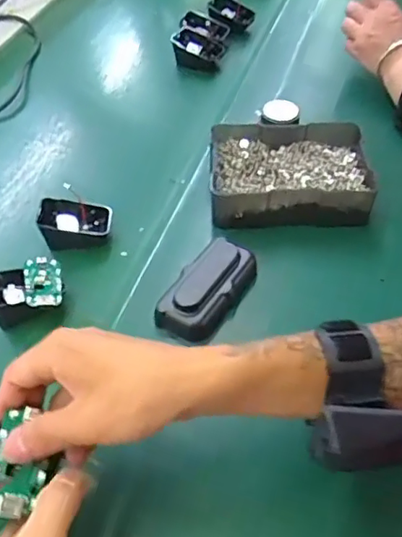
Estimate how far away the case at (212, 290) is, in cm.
48.5
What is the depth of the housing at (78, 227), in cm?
54.6
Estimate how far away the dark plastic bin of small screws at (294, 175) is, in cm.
56.8
